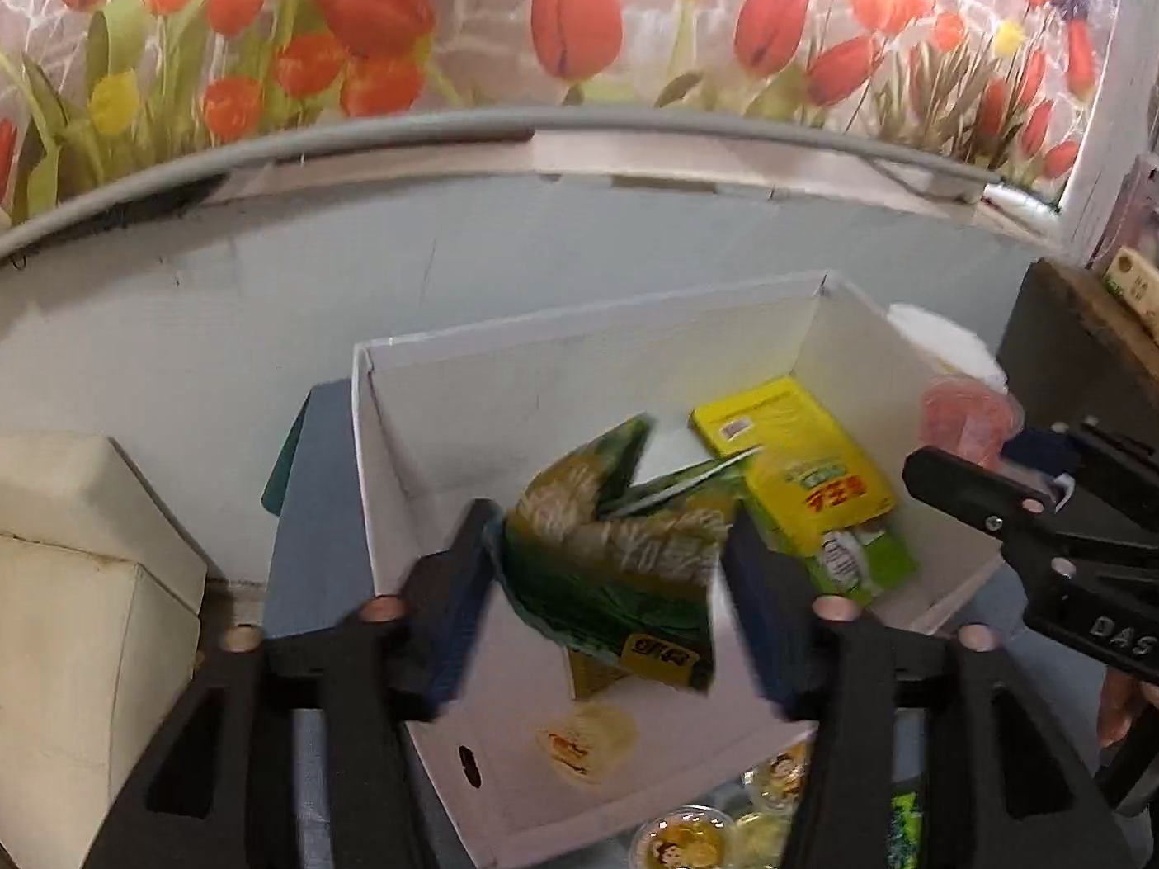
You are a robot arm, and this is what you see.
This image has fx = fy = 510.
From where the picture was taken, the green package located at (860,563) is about 262 mm away.
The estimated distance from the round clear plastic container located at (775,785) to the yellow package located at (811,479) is 177 mm.
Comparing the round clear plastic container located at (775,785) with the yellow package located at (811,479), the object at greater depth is the yellow package.
